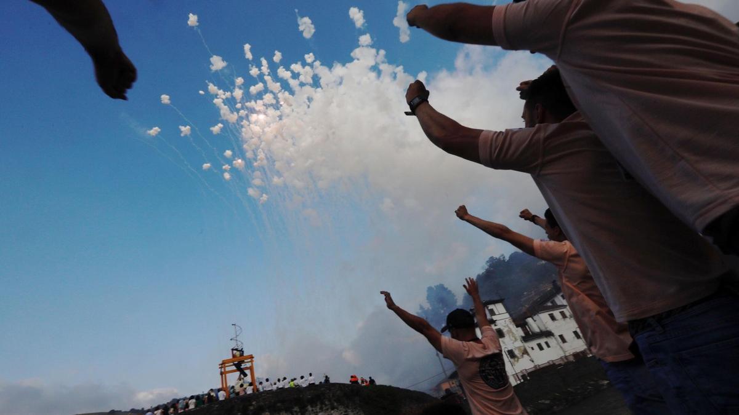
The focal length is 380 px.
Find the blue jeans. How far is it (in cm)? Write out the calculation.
Position in the image: (636, 386)
Edges: (602, 360), (662, 414)
Apparent size = √((662 − 602)² + (414 − 360)²) = 81 px
Physical size ≈ 36.8 cm
Depth = focal length × physical size / apparent size = 380 × 36.8 / 81 = 172.6 cm
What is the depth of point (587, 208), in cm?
110.4
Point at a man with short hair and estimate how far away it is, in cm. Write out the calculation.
Position in the image: (618, 239)
Edges: (420, 83), (736, 404)
Apparent size = √((736 − 420)² + (404 − 83)²) = 450 px
Physical size ≈ 124.0 cm
Depth = focal length × physical size / apparent size = 380 × 124.0 / 450 = 104.7 cm
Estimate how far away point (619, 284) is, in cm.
106.0
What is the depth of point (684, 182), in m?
0.857
